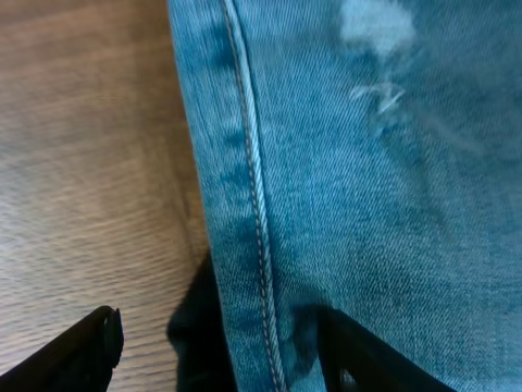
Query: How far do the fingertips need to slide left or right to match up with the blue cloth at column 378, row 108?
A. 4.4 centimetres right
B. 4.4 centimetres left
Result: A
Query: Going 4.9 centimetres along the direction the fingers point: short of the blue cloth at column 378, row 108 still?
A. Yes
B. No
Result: B
